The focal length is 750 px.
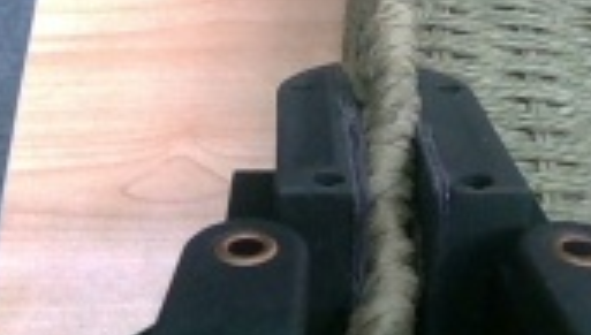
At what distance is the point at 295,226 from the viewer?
3.25 inches

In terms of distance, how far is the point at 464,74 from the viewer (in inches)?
9.10

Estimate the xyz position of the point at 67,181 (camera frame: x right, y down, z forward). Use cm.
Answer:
(-6.5, 0.4, 21.5)

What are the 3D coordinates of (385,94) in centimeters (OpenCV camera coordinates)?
(1.2, -1.0, 9.8)

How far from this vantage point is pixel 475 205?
0.080 metres

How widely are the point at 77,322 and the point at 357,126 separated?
4.77 inches

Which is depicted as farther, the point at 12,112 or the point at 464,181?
the point at 12,112

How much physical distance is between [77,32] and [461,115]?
0.179 m

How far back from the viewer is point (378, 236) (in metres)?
0.088

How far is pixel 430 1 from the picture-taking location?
0.246m

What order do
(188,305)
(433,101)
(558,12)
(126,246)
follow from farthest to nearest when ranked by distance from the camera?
(558,12), (126,246), (433,101), (188,305)

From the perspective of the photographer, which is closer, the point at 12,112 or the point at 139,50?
the point at 139,50

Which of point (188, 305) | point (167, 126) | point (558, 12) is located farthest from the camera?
point (558, 12)

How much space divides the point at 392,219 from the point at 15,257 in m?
0.143

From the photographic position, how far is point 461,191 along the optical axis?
8.0cm

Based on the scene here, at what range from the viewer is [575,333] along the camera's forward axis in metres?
0.064

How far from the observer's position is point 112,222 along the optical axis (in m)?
0.208

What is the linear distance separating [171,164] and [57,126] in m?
0.038

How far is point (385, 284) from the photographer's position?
0.084 m

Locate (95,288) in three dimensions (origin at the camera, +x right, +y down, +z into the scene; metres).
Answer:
(-0.052, 0.031, 0.198)

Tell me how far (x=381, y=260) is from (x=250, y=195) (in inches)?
0.70

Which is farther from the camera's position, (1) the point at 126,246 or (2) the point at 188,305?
(1) the point at 126,246

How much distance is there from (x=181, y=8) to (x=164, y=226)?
8.3 cm
